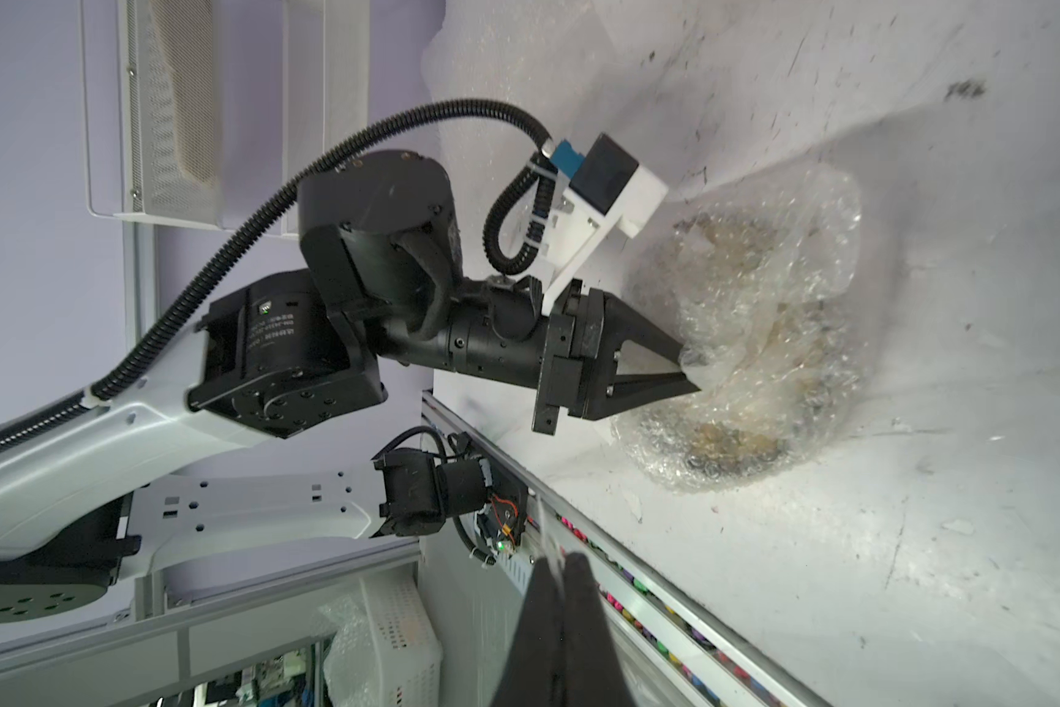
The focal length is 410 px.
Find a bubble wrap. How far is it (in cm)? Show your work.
Location: (742, 281)
Edges: (733, 184), (739, 484)
Apparent size = sqrt((739 - 733)^2 + (484 - 184)^2) = 300 px
Actual size ≈ 17.0 cm
Distance from the camera = focal length * actual size / apparent size = 410 * 17.0 / 300 = 23.2 cm
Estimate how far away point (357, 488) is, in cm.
42.7
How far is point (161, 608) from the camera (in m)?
0.596
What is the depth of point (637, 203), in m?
0.219
